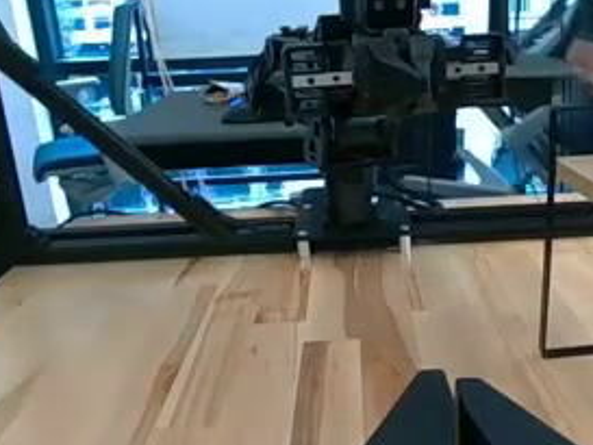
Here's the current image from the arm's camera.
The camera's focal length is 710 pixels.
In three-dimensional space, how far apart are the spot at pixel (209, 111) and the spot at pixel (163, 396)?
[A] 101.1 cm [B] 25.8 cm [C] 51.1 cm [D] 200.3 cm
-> A
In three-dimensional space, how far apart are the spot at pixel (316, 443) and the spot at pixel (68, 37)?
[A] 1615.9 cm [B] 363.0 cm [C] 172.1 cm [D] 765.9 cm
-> B
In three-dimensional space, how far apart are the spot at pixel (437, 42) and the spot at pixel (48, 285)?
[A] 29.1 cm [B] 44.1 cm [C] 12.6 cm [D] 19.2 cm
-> B
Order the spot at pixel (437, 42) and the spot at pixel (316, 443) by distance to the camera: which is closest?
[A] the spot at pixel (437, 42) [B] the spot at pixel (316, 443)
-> B
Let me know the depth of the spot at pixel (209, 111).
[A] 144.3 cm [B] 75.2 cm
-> A
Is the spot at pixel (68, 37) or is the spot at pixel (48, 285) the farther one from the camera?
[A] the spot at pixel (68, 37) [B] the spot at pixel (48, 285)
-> A
